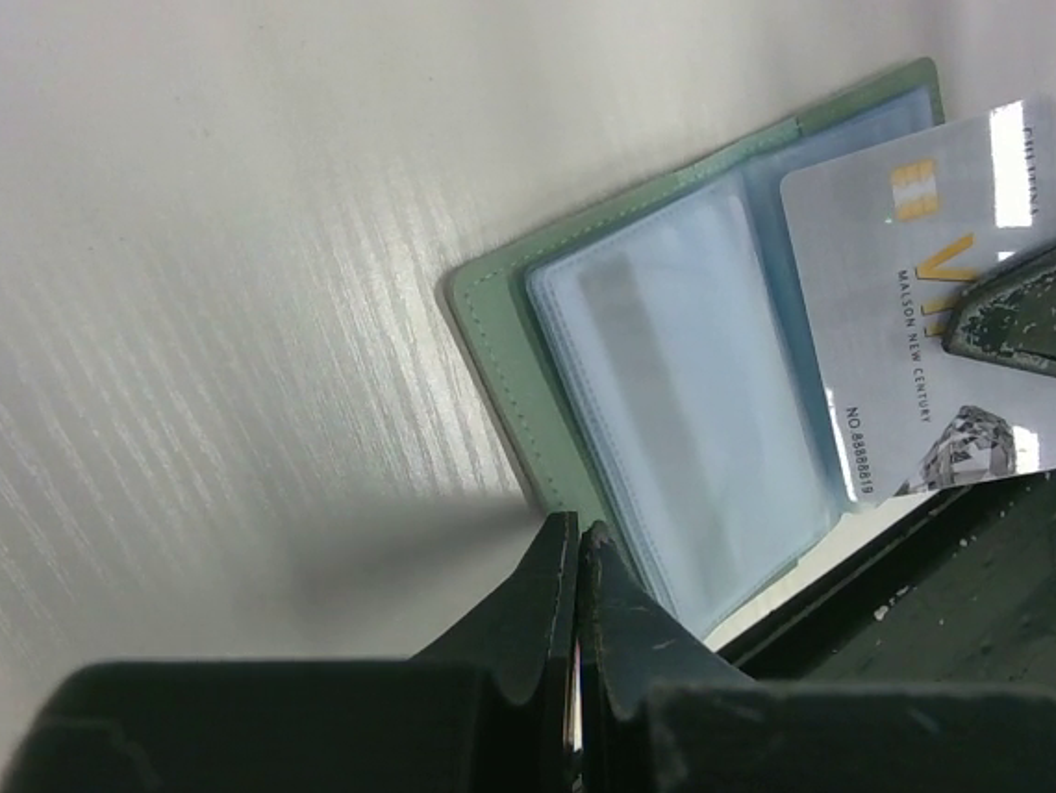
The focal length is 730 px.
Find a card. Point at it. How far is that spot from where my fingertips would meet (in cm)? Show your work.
Where the fingertips would meet: at (575, 539), depth ≈ 14.9 cm
Card: at (897, 223), depth ≈ 15.9 cm
Forward = object depth − fingertip depth = 15.9 − 14.9 = 1.0 cm
Right of the fingertips ≈ 7.1 cm
Down from the fingertips ≈ -6.8 cm
Straight-line distance = √(forward² + right² + down²) = √(1.0² + 7.1² + (-6.8)²) = 9.9 cm
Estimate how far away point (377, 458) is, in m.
0.134
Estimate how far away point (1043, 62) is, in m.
0.238
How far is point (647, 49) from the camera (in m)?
0.156
